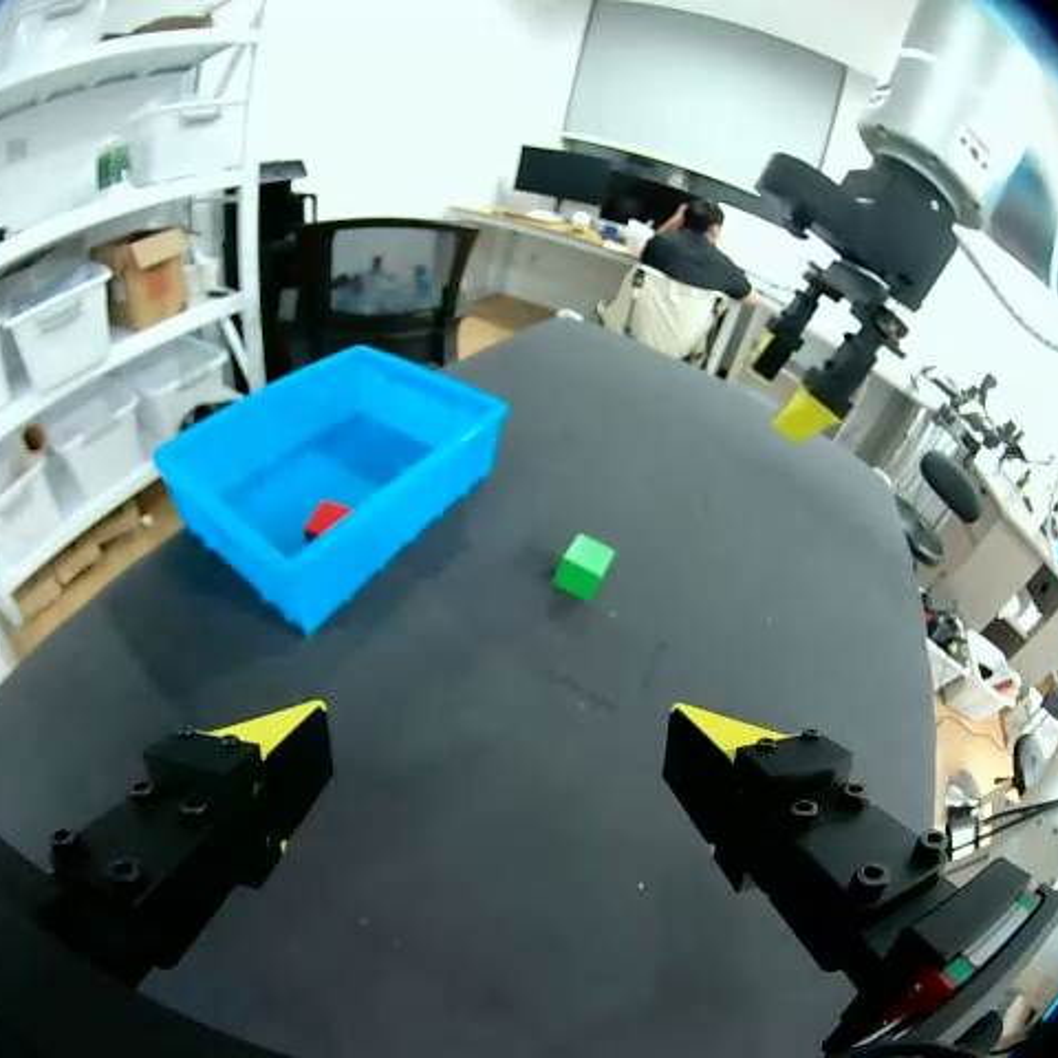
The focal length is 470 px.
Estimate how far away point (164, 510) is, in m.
1.210
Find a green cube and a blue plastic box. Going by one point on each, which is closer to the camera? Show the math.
Green cube: pixel (583, 567), depth ≈ 31.3 cm
Blue plastic box: pixel (373, 430), depth ≈ 42.3 cm
Comparison: 31.3 < 42.3
Closer to the camera: green cube
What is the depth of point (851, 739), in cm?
26.7
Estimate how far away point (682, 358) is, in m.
1.901
